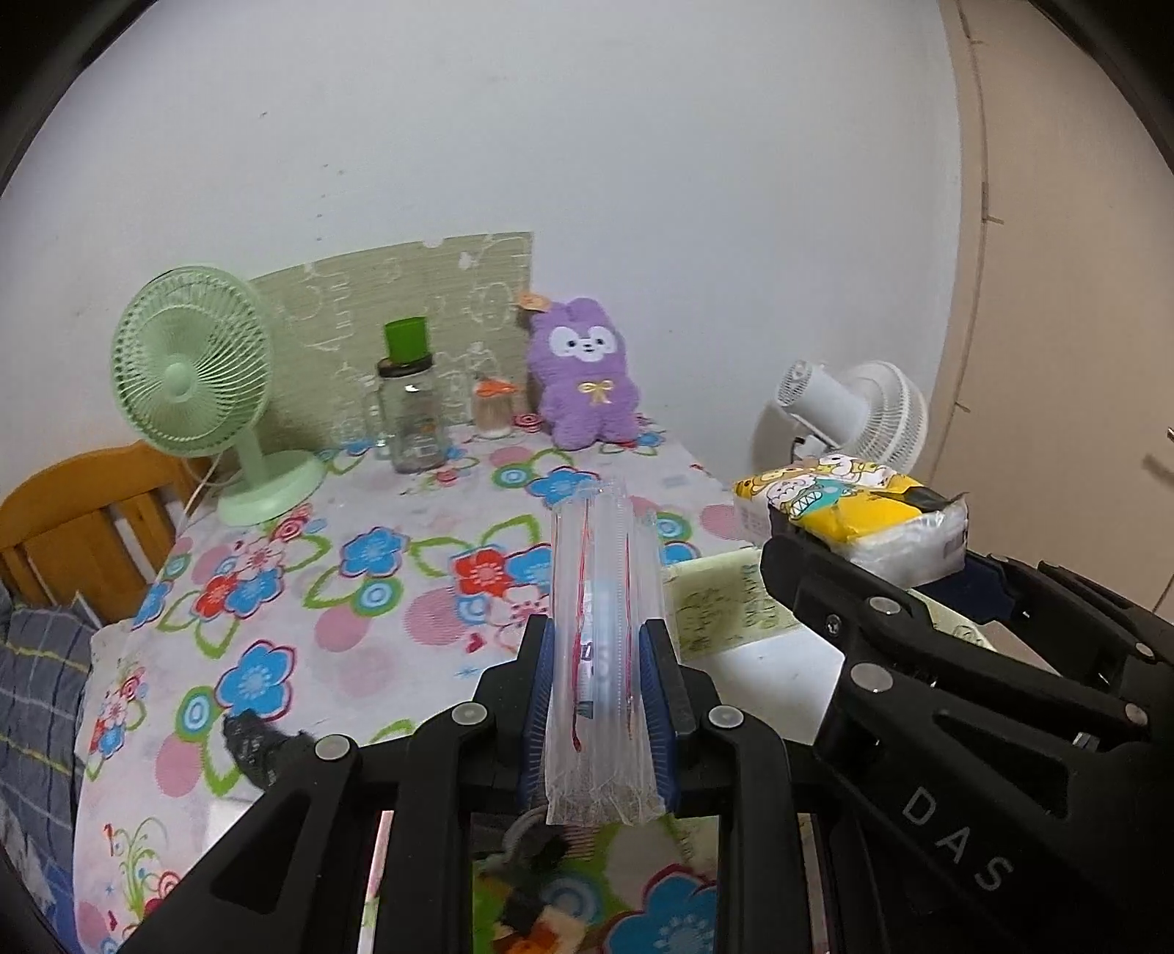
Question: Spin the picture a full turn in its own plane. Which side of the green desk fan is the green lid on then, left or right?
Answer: Right

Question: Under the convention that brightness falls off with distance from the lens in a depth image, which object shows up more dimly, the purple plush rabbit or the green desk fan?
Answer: The purple plush rabbit

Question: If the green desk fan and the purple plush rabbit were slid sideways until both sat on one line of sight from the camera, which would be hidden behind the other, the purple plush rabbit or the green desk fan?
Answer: The purple plush rabbit

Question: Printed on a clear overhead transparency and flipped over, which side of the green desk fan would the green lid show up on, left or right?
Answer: Left

